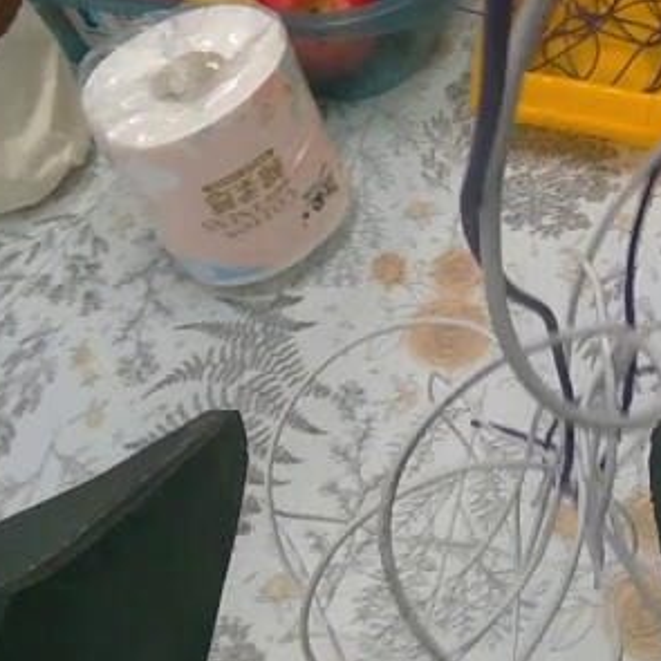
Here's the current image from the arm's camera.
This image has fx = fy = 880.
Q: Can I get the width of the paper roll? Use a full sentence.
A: The real-world width of the paper roll is close to 9.9 centimetres.
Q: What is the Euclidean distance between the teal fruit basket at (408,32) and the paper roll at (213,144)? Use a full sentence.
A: The estimated distance from the paper roll to the teal fruit basket is 17.9 centimetres.
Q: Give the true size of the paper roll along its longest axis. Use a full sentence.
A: End to end, the paper roll spans about 14.4 centimetres.
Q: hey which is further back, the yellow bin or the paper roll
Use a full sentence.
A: When the yellow bin and the paper roll are compared by camera distance, the farther is the yellow bin.
